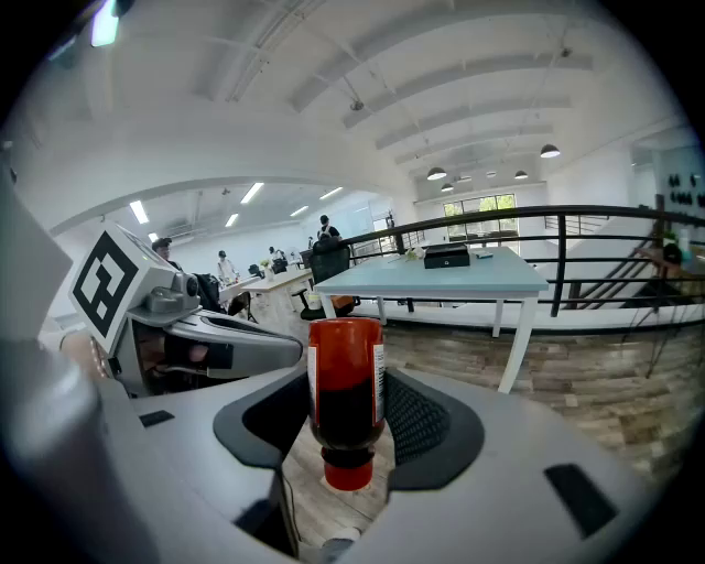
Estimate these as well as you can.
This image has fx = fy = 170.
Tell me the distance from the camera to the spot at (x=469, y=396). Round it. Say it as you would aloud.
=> six centimetres
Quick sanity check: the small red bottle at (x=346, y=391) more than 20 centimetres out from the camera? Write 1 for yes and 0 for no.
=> 0
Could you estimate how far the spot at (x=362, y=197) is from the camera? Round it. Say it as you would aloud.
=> five hundred thirteen centimetres
